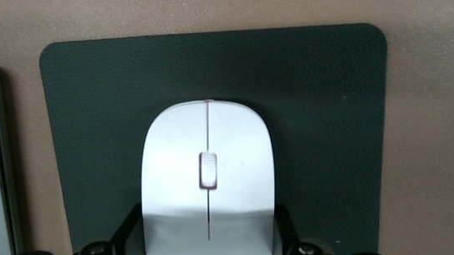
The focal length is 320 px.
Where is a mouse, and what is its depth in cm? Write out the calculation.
Pixel: (208, 161)
Opposite edges: (142, 202), (274, 202)
Span in pixels = 274 − 142 = 132 px
Real span ≈ 5.9 cm
Depth = focal length × real span / span in pixels = 320 × 5.9 / 132 = 14.3 cm
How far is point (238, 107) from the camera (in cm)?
13.8
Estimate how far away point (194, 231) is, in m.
0.14
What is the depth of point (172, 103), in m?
0.15
